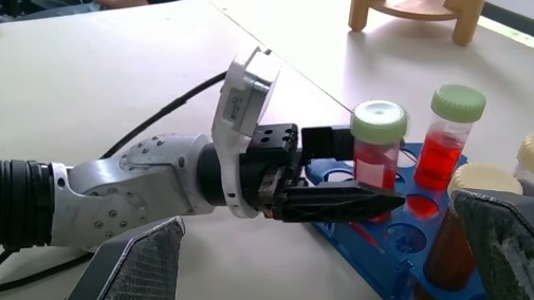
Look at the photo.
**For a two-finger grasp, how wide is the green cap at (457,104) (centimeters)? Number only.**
3.1

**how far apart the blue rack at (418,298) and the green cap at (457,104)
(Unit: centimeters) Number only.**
12.2

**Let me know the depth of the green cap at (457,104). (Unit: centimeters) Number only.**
25.6

